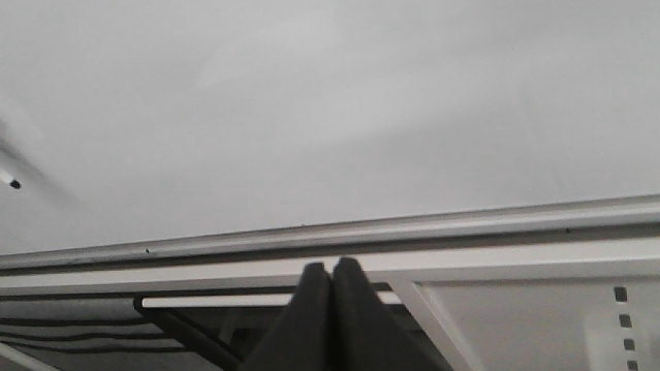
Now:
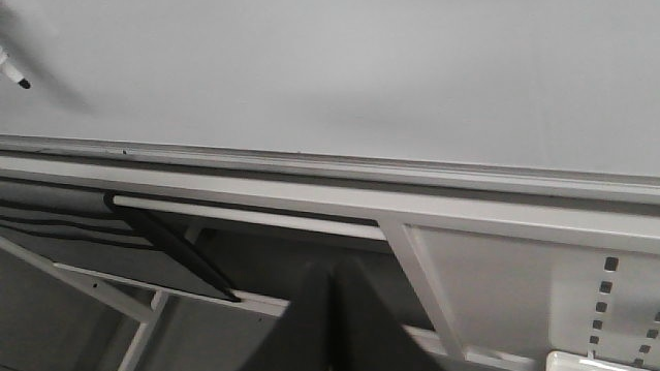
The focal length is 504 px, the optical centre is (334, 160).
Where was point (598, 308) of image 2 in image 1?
[627, 346]
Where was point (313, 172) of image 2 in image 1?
[319, 242]
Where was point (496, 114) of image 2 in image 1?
[466, 160]
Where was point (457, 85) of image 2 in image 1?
[425, 139]
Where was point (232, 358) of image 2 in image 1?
out of view
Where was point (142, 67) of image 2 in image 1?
[154, 167]
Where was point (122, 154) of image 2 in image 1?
[145, 253]
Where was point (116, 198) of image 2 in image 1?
[144, 301]
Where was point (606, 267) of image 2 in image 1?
[617, 298]
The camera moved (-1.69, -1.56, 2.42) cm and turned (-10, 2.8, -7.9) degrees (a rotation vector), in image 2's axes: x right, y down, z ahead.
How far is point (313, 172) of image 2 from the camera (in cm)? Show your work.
Match in image 1: (319, 242)
Lens distortion: small
With the camera's turn undone = (319, 242) rotated by (10, -2.8, 7.9) degrees = (290, 149)
Parallax in x = 290 − 313 = -23 px
Pixels from centre = 290 − 334 = -44 px
Depth = (focal length × move right − pixels from centre × move ahead) ÷ parallax = (504 × (-1.69) − (-44) × 2.42) ÷ (-23) = (-851.76 − (-106.48)) ÷ (-23) = -745.28 ÷ (-23) = 32.4 cm
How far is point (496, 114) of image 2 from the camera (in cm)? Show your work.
Match in image 1: (466, 160)
Lens distortion: small
With the camera's turn undone = (466, 160) rotated by (10, -2.8, 7.9) degrees = (446, 89)
Parallax in x = 446 − 496 = -50 px
Pixels from centre = 446 − 334 = 112 px
Depth = (focal length × move right − pixels from centre × move ahead) ÷ parallax = (504 × (-1.69) − 112 × 2.42) ÷ (-50) = (-851.76 − 271.04) ÷ (-50) = -1122.8 ÷ (-50) = 22.5 cm
